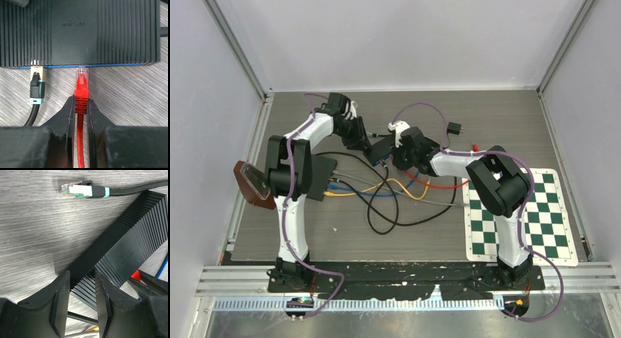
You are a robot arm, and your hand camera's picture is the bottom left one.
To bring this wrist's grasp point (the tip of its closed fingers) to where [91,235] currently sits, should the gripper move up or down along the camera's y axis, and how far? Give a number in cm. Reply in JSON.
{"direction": "up", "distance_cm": 3.8}

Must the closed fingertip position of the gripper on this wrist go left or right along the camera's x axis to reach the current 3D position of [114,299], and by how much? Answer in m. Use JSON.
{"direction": "right", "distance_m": 0.018}

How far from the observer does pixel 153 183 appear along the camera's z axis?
0.561 ft

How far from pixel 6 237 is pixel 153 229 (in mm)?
149

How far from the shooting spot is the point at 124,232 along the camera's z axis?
0.15 meters

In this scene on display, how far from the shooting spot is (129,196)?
0.541 ft

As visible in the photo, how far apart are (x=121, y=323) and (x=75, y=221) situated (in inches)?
4.36

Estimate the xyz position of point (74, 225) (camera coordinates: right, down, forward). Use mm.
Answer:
(-9, -28, 147)

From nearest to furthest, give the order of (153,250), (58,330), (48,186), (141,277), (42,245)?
(58,330)
(48,186)
(42,245)
(153,250)
(141,277)

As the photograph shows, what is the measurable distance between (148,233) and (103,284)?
99 mm

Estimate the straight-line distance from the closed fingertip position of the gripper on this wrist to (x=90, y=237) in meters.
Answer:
0.04

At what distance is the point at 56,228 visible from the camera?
14.0 centimetres

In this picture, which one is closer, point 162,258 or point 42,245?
point 42,245

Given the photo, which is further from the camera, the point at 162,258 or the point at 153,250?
the point at 162,258

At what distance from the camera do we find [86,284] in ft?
0.50

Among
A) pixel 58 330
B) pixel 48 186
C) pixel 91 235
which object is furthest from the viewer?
pixel 91 235

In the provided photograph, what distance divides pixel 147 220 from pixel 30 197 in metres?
0.12

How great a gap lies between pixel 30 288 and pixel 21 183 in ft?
0.33

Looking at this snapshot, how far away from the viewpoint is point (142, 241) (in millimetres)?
168

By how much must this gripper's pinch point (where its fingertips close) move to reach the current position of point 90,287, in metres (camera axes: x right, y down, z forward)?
(0.009, 0.016, 0.008)

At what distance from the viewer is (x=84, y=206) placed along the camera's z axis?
14.3 centimetres

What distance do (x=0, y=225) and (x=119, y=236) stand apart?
10.7 centimetres

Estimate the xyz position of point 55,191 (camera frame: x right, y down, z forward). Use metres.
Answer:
(-0.023, -0.051, 0.124)

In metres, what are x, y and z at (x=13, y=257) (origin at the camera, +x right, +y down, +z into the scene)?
(-0.062, 0.003, 0.132)

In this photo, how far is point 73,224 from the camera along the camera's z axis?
0.15 meters

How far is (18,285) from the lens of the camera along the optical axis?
149mm

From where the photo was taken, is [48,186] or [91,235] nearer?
[48,186]
